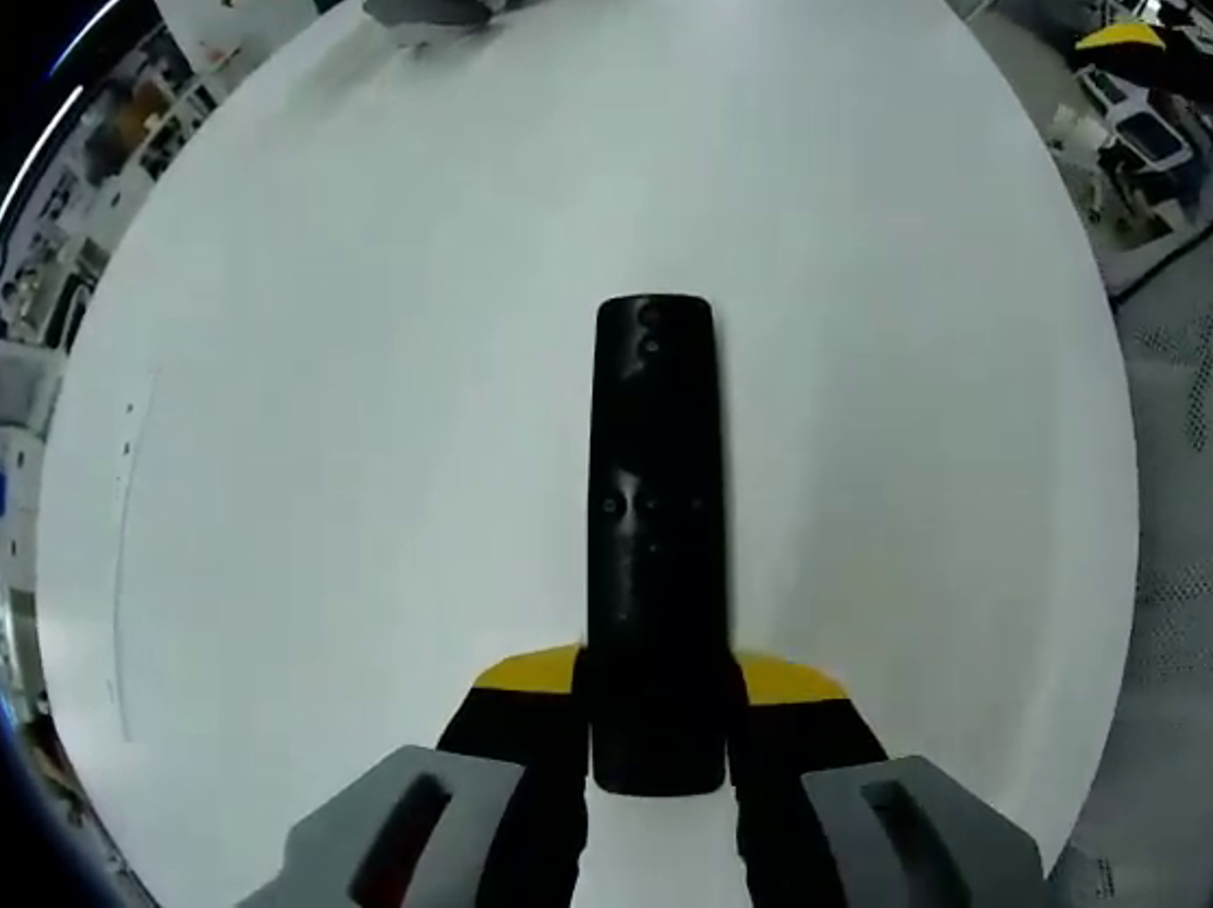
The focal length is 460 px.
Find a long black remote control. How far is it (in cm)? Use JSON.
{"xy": [658, 667], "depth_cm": 10.2}
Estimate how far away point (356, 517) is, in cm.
13.8
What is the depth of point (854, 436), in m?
0.144
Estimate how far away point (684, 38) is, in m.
0.230
